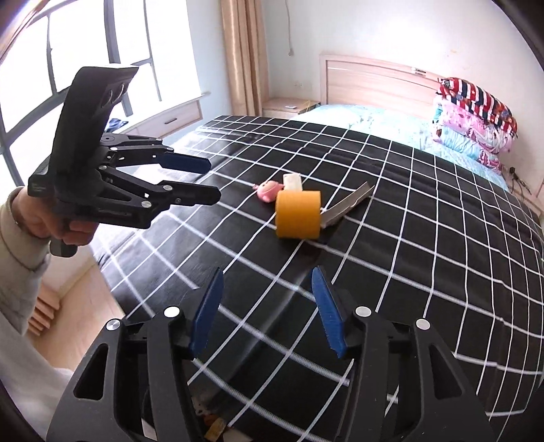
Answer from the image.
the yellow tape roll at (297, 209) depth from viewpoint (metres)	0.186
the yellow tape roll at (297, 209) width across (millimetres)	39
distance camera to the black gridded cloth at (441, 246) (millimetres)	178
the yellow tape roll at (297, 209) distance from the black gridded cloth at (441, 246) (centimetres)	17.4
